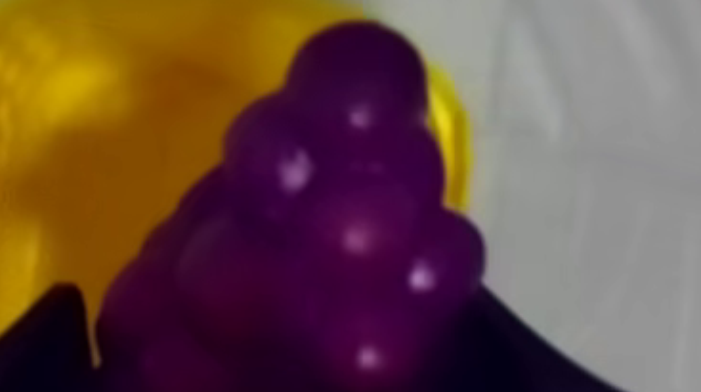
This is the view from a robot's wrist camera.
[request] What depth would a depth sensor at the camera report for pixel (671,362)?
[reply] 38.5 cm
[request] What distance separates pixel (635,209) from the camera?
[reply] 37.0 cm
[request] Give the depth of pixel (600,163) relative to the camera.
[reply] 36.3 cm
